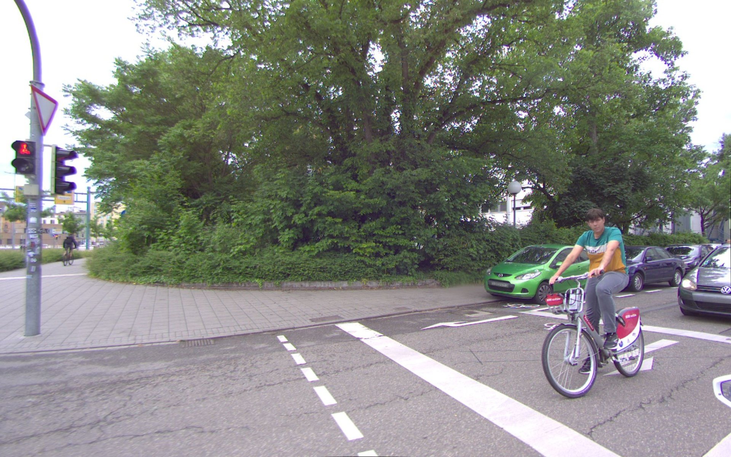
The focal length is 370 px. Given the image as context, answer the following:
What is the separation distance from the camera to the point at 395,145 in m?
13.2

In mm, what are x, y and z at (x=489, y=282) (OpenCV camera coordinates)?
(3249, 1330, 10055)

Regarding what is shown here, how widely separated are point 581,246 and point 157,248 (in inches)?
488

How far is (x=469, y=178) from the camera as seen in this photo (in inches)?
518

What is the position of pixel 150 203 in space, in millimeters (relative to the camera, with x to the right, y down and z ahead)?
(-7987, -956, 13733)

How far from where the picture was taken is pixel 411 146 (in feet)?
43.4

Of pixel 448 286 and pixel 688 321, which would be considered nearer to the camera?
pixel 688 321

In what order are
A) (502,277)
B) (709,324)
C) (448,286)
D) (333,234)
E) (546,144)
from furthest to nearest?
(546,144) > (333,234) > (448,286) > (502,277) > (709,324)

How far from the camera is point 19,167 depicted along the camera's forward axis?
6.24m

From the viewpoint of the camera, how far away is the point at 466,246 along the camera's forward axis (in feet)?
42.4

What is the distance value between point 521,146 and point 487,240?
5551 millimetres

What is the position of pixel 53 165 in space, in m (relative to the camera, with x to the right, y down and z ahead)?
(-5.48, -1.09, 6.52)

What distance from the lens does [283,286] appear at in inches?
410

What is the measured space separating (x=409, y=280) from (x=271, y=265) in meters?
4.41

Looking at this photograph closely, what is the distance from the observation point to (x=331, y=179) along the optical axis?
14.1 metres

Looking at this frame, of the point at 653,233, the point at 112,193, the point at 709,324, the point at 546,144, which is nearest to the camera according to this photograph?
the point at 709,324

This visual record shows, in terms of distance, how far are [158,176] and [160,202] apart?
1087 mm

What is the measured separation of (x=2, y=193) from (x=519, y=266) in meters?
31.3

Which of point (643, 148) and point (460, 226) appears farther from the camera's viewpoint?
point (643, 148)

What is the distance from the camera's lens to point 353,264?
38.8 ft

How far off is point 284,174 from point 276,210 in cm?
122

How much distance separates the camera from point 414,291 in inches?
396

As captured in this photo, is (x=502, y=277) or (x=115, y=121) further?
(x=115, y=121)
